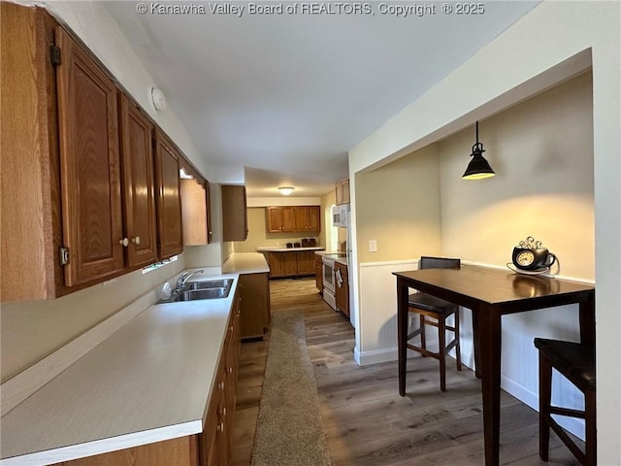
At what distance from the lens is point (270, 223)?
24.9ft

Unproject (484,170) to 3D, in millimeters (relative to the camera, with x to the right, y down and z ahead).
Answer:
(1309, -470, 2041)

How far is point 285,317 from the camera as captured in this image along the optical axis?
14.1ft

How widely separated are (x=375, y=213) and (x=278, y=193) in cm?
431

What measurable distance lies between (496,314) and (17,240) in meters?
1.95

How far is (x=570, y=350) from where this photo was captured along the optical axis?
1438mm

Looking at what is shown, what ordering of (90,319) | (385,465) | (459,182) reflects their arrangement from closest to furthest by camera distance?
(90,319), (385,465), (459,182)

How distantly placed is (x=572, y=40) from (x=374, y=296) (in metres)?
2.42

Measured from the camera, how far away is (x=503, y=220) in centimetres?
232

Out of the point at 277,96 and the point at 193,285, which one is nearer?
the point at 277,96

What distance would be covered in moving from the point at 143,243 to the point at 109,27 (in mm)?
871

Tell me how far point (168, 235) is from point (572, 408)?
9.40 feet

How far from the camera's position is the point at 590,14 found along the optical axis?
0.87m

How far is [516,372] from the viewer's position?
2.22 meters

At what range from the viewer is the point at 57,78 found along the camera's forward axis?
748 mm

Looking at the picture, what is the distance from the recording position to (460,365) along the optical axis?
2.66m

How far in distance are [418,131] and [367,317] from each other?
1935 millimetres

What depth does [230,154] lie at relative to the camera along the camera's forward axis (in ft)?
10.1

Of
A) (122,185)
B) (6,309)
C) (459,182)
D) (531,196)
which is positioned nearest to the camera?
(6,309)

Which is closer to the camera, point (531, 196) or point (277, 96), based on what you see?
point (277, 96)

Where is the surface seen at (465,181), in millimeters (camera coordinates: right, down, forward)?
(1532, -514, 2688)

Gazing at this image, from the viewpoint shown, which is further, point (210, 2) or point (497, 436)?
point (497, 436)

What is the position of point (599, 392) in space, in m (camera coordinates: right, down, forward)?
(0.94, 0.52, 0.88)
